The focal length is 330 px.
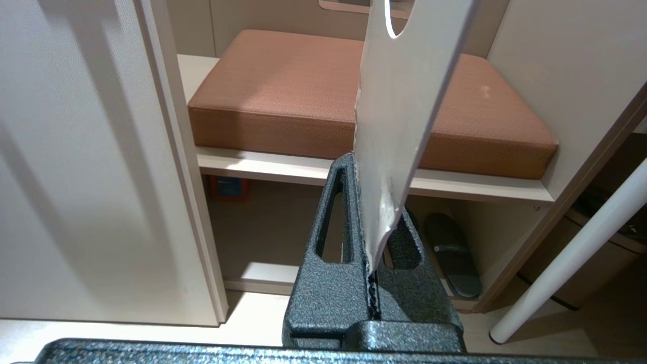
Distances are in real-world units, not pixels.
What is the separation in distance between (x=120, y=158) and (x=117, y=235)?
17.6 centimetres

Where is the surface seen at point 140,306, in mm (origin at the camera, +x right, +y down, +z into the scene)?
(-404, 265, 711)

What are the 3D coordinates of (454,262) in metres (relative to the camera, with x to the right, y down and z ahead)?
(0.346, 0.203, 0.865)

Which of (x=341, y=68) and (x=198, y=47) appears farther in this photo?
(x=198, y=47)

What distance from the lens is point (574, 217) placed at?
2.416 ft

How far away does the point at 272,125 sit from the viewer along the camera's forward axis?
58.1 centimetres

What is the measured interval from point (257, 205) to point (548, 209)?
72.8 cm

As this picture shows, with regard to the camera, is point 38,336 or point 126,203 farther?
point 38,336

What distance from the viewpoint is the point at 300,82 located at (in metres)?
0.650

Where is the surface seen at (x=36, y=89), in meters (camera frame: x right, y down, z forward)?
(-0.348, -0.117, 0.391)

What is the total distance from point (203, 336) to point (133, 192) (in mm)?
431

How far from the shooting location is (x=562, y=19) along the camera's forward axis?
0.617m

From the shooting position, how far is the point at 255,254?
867 mm

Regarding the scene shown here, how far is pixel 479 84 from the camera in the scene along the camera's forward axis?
731 mm

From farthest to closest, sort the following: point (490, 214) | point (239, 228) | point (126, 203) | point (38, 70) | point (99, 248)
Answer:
point (239, 228), point (490, 214), point (99, 248), point (126, 203), point (38, 70)

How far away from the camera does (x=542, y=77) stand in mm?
664

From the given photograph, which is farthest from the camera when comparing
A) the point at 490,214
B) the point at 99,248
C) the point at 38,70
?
the point at 490,214

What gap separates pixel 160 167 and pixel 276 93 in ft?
0.816

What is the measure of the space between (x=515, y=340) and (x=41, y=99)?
3.487 ft

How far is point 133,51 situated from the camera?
0.362 metres

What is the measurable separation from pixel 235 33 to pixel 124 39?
59.8 centimetres

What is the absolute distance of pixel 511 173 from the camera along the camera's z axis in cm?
62.9

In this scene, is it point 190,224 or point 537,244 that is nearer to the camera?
point 190,224
